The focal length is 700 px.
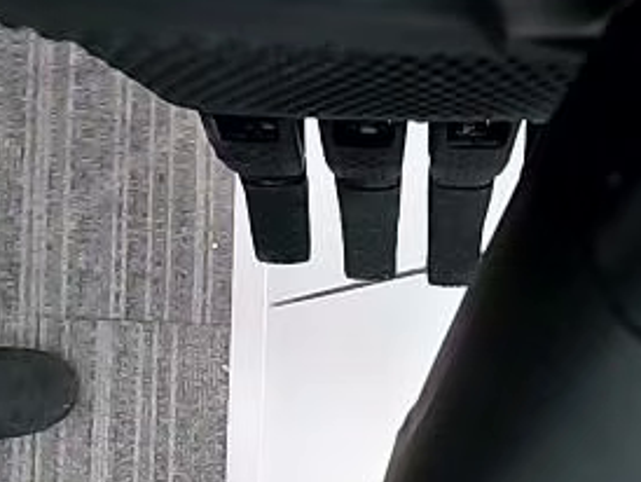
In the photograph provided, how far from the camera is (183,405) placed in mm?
639

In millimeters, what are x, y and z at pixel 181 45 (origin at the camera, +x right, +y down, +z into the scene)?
(-13, -18, 70)

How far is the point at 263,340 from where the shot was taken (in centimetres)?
56.7

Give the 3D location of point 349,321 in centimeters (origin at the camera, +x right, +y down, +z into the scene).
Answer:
(1.9, 4.9, 41.9)

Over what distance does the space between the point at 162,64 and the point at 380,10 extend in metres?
0.03

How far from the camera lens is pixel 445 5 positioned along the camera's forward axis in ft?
0.18

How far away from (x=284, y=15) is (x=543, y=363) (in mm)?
35

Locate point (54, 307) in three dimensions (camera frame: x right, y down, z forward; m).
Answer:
(-0.219, 0.058, 0.615)

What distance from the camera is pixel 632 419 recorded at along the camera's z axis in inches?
1.56

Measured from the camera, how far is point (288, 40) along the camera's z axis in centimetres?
6.5

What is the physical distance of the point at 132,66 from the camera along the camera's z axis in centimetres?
7.8

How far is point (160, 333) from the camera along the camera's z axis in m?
0.64

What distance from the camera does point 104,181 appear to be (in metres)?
0.65

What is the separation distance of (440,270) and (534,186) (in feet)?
0.39

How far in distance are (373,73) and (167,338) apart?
0.59m

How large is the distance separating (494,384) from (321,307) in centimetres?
42.0

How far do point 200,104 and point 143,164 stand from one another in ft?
1.94

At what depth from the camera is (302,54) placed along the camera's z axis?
0.07 metres
